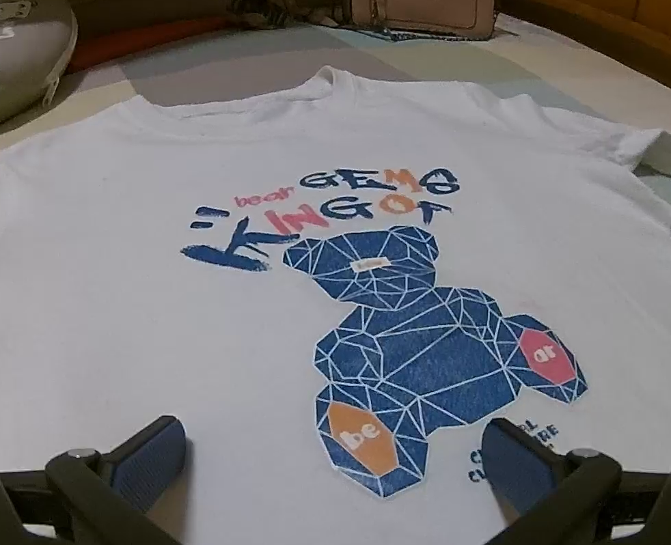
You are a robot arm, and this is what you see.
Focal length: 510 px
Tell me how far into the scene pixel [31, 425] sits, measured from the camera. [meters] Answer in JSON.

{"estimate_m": 0.139}

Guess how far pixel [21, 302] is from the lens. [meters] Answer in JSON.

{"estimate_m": 0.180}

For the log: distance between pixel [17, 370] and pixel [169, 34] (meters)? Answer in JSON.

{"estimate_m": 0.477}

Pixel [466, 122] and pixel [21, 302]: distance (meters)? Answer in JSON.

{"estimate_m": 0.301}

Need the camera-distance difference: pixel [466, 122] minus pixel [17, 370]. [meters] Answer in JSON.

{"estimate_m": 0.192}

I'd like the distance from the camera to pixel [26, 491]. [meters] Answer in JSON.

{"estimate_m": 0.077}

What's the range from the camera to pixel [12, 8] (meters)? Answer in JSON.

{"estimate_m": 0.380}

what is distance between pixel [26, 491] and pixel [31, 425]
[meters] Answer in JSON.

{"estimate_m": 0.074}

